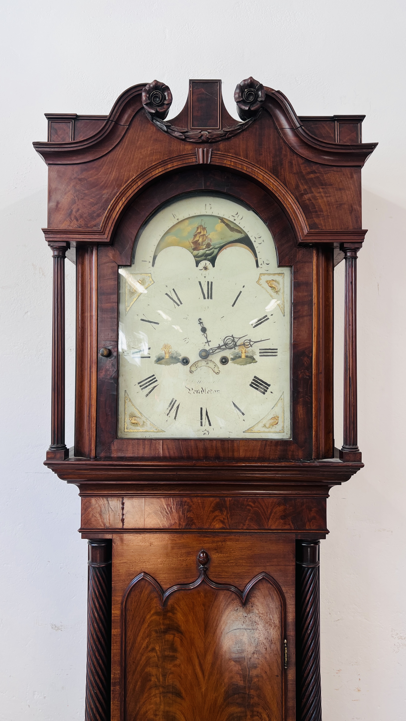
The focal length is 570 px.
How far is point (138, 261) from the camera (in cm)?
114.0
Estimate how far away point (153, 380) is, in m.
1.134
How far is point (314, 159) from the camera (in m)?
1.113
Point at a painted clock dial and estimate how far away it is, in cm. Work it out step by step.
Position in the image: (204, 326)
Opposite edges: (202, 437), (204, 195)
Size in pixels = √((204 − 202)² + (437 − 195)²) = 242 px
True size ≈ 48.0 cm
Depth = focal length × true size / size in pixels = 570 × 48.0 / 242 = 113.1 cm
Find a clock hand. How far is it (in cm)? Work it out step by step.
Position in the image: (230, 345)
Opposite edges: (198, 353), (269, 338)
Size in pixels = √((269 − 198)² + (353 − 338)²) = 73 px
True size ≈ 14.3 cm
Depth = focal length × true size / size in pixels = 570 × 14.3 / 73 = 111.7 cm
